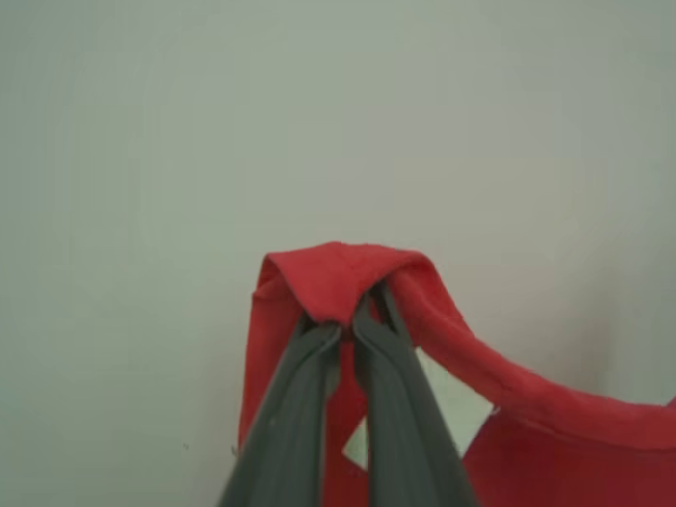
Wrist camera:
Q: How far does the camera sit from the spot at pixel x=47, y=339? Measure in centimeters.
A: about 19.4 cm
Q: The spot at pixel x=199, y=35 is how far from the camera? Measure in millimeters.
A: about 298 mm
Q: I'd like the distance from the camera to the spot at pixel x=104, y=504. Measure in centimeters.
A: about 22.3 cm
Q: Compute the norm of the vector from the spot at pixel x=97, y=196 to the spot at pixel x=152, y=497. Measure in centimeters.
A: about 17.2 cm
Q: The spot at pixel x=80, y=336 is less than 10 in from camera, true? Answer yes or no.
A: yes
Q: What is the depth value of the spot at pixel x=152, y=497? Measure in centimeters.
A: about 23.4 cm
